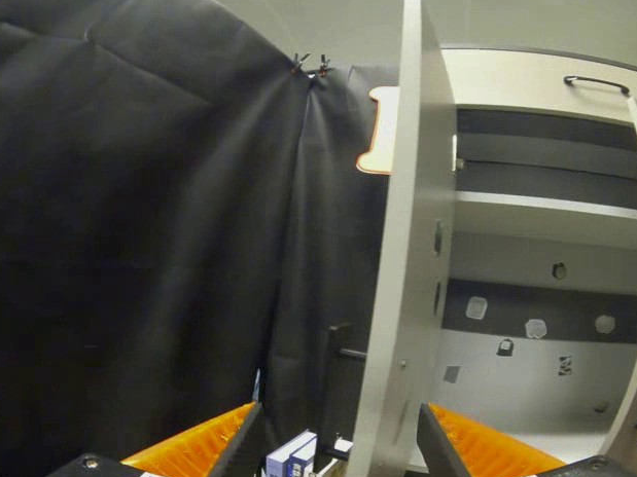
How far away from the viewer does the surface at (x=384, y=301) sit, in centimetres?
Roughly 16.9 cm from the viewpoint.

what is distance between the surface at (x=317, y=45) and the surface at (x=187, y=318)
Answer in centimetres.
The distance is about 257.1 cm.

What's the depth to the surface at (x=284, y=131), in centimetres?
Estimated at 90.1 cm.

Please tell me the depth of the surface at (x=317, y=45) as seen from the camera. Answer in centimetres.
That's 224.8 cm.

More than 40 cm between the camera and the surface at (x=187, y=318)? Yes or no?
Yes

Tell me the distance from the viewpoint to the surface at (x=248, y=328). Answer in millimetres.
I'd say 763 mm.

